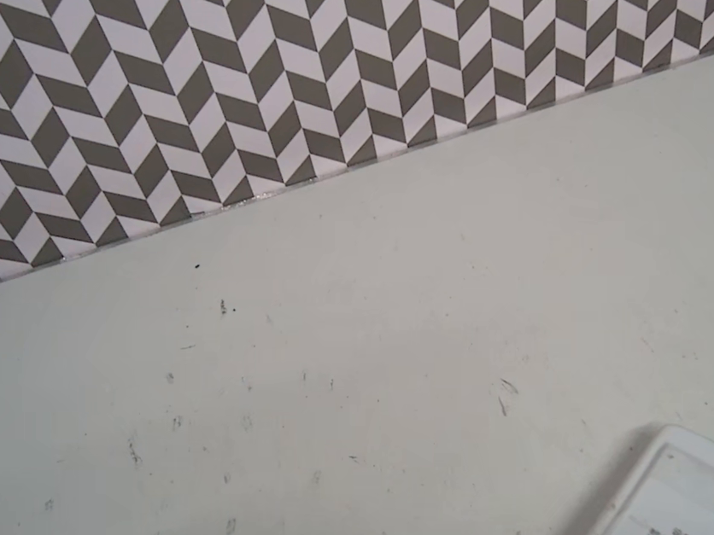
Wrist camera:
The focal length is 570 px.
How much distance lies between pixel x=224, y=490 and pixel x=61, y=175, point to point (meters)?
0.268 m.

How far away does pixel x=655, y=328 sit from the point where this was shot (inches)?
10.2 in.

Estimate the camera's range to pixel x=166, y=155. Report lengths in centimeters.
42.3 cm.

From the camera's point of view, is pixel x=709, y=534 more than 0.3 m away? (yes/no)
No.

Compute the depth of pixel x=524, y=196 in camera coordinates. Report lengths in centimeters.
34.7 cm.

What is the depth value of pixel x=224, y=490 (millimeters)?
247 mm.

